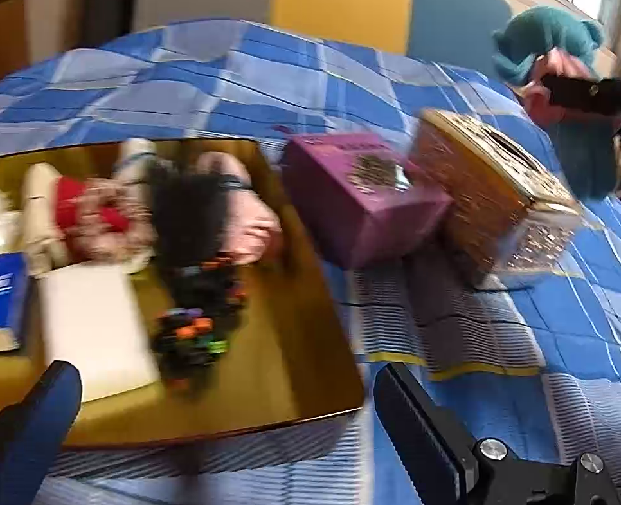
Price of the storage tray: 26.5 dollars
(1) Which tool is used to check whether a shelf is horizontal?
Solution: A spirit level
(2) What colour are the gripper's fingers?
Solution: Black
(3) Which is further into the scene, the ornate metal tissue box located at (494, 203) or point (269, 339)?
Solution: ornate metal tissue box located at (494, 203)
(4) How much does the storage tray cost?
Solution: The storage tray costs 26.5 dollars.
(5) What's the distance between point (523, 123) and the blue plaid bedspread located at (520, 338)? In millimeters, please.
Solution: 618
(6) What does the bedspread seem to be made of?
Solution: Woven fabric
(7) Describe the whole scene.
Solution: A shallow open container holding assorted small items sits on a checked bedspread, with two boxes beside it. A soft toy is partly visible at the upper right, and the dark jaws of a gripper show at the bottom of the view.
